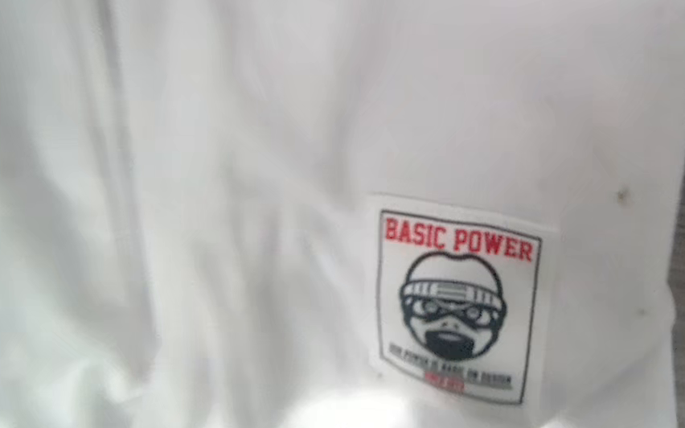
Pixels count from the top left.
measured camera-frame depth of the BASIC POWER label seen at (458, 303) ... 11.2cm.
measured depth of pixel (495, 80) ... 9.3cm.
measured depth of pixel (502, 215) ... 10.5cm.
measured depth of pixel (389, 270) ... 11.4cm.
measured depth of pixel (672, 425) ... 11.5cm.
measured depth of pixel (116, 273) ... 12.3cm.
